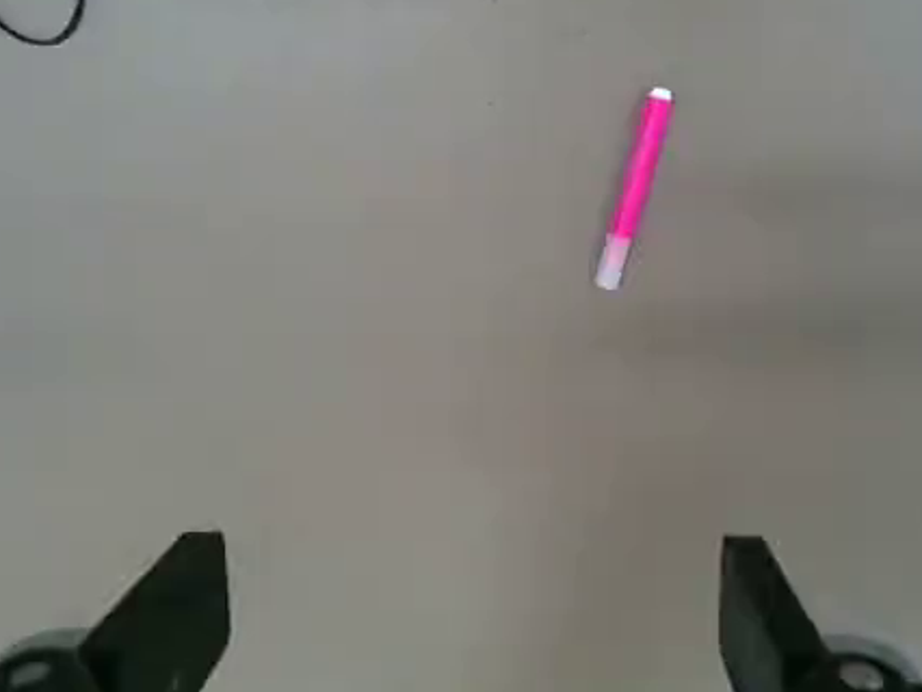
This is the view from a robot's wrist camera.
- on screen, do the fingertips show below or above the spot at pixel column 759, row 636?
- Above
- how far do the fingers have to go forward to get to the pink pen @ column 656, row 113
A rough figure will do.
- 39 cm
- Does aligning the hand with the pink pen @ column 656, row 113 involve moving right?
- Yes
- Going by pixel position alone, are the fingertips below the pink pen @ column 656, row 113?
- Yes
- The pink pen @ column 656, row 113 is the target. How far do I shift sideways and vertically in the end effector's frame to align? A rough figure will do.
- Right: 9 cm, up: 10 cm
